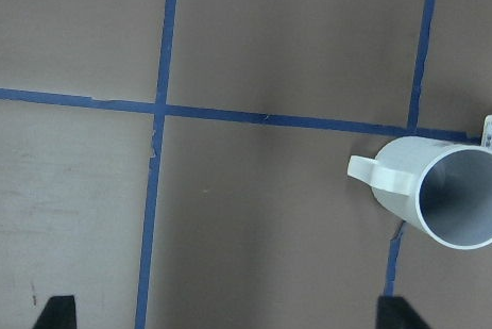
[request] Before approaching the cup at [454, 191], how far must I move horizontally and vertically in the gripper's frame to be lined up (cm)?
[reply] Right 23.0 cm, then down 2.6 cm.
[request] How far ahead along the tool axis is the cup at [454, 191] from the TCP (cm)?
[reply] 27.9 cm.
